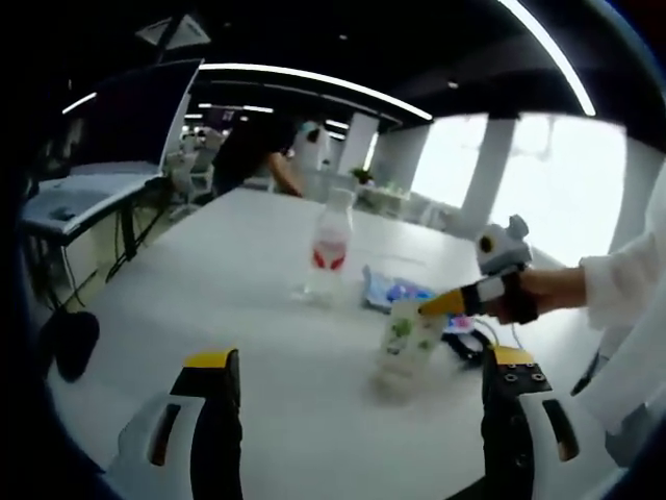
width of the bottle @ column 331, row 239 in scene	4.9 centimeters
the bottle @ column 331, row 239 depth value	30.6 centimeters
